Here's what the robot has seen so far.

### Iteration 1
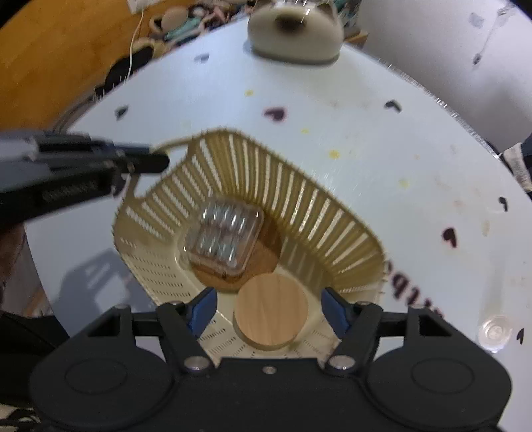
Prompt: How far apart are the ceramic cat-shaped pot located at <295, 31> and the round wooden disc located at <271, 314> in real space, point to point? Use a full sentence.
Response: The vector from the ceramic cat-shaped pot located at <295, 31> to the round wooden disc located at <271, 314> has a length of 41.2 cm.

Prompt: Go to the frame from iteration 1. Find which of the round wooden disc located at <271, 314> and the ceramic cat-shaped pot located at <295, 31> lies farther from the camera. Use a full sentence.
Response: Of the round wooden disc located at <271, 314> and the ceramic cat-shaped pot located at <295, 31>, the camera is farther from the ceramic cat-shaped pot.

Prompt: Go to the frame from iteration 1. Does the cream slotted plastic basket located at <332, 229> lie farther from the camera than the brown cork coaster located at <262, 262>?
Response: Nope


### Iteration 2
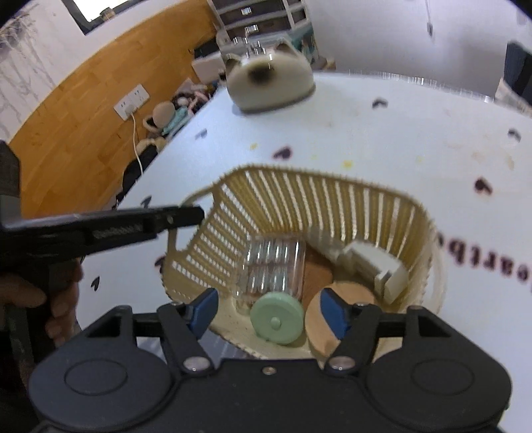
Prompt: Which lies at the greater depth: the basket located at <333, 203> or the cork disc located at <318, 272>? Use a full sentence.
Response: Out of the basket located at <333, 203> and the cork disc located at <318, 272>, the one further from the camera is the cork disc.

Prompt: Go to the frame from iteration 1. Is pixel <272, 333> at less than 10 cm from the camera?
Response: Nope

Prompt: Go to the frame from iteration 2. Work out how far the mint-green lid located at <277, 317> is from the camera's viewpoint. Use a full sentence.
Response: The mint-green lid located at <277, 317> has a depth from the camera of 20.7 cm.

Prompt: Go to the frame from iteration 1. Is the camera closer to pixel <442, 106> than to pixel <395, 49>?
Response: Yep

